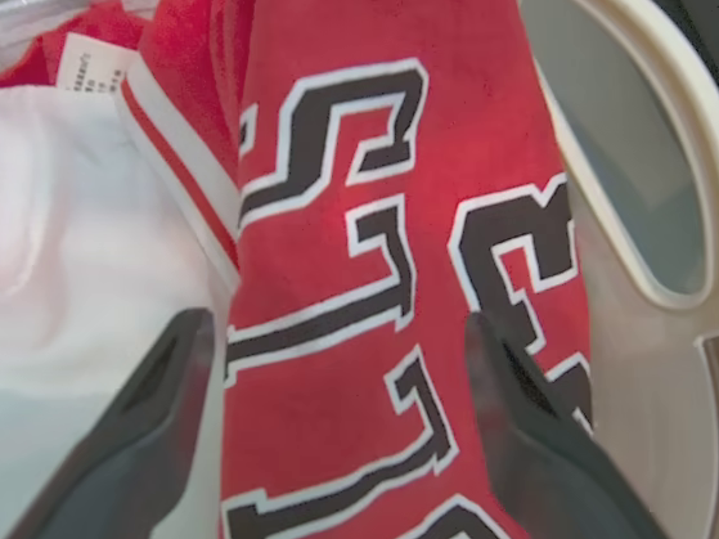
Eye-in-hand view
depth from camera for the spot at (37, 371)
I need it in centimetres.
Roughly 13.5 centimetres.
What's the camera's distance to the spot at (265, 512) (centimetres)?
Roughly 11.3 centimetres.
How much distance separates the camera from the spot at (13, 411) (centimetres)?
Roughly 13.0 centimetres.
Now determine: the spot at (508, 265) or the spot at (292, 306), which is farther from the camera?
The spot at (508, 265).
